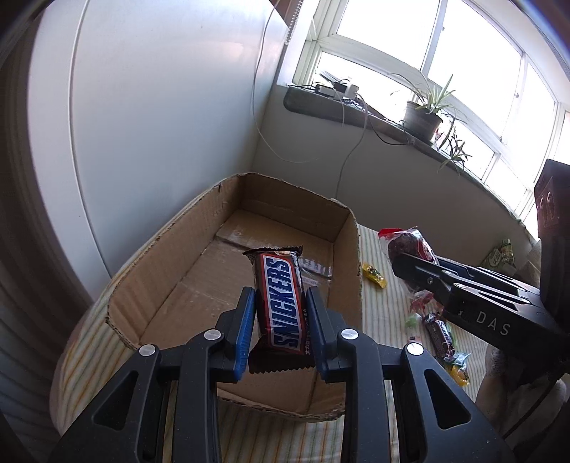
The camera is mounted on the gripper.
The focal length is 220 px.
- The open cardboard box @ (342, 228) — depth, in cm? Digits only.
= 30.3
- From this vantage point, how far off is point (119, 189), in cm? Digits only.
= 17.5
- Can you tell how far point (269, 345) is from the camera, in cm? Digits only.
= 9.8
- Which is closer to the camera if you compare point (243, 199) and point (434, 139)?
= point (243, 199)
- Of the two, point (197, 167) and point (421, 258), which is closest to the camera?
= point (421, 258)
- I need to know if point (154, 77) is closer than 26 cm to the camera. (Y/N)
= Y
